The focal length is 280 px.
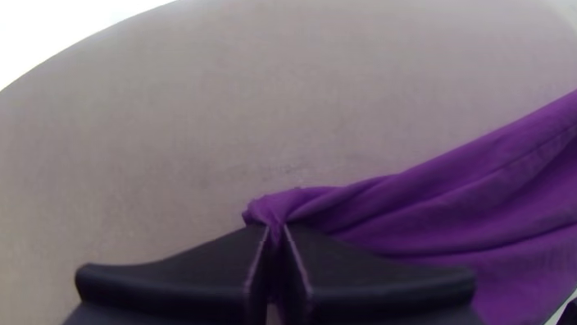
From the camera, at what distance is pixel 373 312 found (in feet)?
0.13

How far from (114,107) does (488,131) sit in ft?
0.74

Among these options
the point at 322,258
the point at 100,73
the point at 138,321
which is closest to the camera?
the point at 138,321

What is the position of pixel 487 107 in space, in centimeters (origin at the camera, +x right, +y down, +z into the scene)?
(13.0, -3.4, 14.8)

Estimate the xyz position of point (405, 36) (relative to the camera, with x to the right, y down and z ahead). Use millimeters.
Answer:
(77, -81, 161)

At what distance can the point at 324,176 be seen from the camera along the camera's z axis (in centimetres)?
13.3

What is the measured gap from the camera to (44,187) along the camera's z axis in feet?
0.41

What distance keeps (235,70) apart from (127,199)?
0.09 meters

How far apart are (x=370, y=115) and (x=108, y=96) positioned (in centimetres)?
15.1

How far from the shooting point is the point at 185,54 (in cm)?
15.1

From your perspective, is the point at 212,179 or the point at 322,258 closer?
the point at 322,258

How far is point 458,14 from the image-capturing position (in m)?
0.17

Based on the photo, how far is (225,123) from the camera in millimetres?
139

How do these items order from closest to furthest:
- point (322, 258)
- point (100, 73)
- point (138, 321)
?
1. point (138, 321)
2. point (322, 258)
3. point (100, 73)

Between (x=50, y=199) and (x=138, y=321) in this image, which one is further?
(x=50, y=199)

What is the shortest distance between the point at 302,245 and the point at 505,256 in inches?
4.74

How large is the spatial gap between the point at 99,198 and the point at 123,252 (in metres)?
0.03

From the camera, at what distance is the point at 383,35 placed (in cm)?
16.0

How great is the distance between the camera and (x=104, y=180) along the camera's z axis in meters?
0.13

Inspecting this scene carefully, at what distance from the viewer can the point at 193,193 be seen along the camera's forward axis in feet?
0.42

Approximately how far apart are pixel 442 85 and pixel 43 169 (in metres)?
0.25

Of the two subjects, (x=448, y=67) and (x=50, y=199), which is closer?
(x=50, y=199)

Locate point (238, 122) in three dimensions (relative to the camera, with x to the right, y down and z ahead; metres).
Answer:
(-0.025, -0.020, 0.139)
